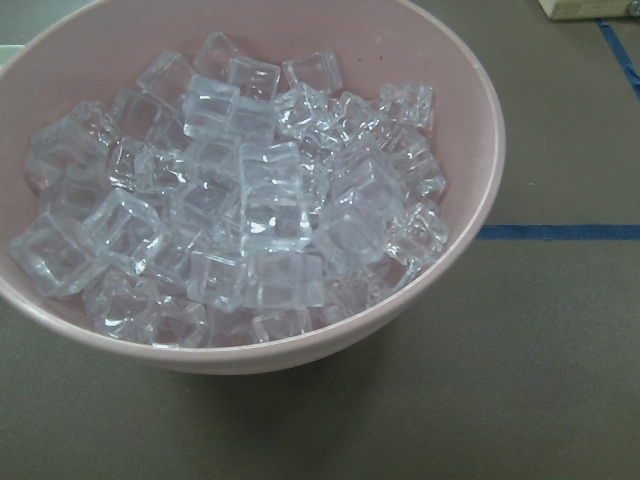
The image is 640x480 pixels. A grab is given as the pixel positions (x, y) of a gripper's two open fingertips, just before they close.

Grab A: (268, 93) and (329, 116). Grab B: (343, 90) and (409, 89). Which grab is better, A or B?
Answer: A

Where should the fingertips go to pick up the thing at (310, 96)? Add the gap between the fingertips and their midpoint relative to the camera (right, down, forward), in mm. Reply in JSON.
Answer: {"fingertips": [[255, 101], [352, 104]], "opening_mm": 47, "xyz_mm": [-8, -68, 228]}

